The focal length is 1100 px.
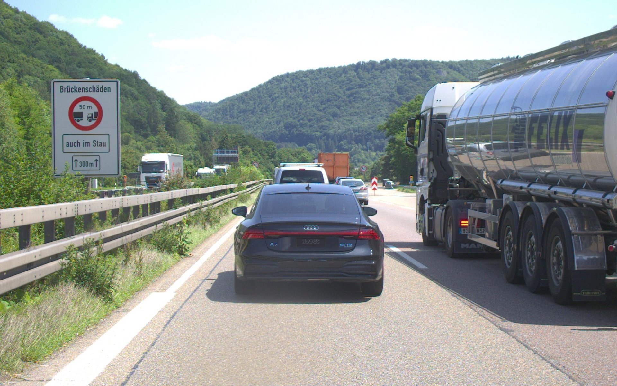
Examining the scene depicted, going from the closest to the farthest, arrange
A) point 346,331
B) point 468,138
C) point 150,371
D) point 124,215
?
point 150,371 → point 346,331 → point 124,215 → point 468,138

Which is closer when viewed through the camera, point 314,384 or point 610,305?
point 314,384

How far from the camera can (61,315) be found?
10094mm

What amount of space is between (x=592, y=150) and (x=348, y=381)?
548 cm

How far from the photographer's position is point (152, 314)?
12.0 meters

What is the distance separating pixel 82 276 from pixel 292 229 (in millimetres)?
2424

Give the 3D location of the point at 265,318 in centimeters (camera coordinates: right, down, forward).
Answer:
(-44, 139, 1192)

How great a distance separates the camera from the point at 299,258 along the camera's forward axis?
1271 cm

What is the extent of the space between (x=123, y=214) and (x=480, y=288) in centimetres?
690

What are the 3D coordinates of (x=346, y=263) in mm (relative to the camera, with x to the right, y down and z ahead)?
(455, 844, 12528)

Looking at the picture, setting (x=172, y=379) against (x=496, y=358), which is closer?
(x=172, y=379)

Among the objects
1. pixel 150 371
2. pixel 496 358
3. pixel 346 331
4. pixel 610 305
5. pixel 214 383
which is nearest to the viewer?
pixel 214 383

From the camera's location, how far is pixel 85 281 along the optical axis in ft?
39.7

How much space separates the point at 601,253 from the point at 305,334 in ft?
11.9

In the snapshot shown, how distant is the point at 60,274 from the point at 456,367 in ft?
16.5

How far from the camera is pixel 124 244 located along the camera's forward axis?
53.8 ft

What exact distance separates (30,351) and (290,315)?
3907 mm

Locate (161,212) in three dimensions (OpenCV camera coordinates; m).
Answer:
(-3.22, 0.51, 24.43)

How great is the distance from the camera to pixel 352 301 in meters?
13.4

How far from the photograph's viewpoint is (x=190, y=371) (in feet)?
28.4

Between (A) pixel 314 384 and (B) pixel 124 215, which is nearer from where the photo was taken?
(A) pixel 314 384

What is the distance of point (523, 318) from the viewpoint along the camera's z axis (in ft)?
39.3

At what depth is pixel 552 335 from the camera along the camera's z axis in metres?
10.7
